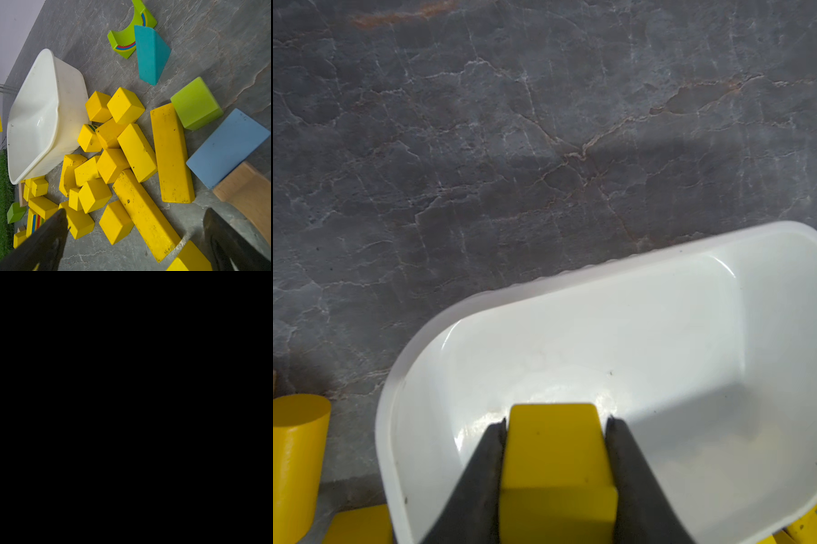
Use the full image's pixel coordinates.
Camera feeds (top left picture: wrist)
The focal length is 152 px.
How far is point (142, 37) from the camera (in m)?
0.160
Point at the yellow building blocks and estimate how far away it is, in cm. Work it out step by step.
Location: (138, 152)
Edges: (126, 127), (151, 176)
Size in pixels = sqrt((151 - 126)^2 + (176 - 127)^2) = 55 px
Real size ≈ 6.3 cm
Distance = focal length * real size / size in pixels = 152 * 6.3 / 55 = 17.4 cm
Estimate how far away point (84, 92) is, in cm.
25.2
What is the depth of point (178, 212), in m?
0.158
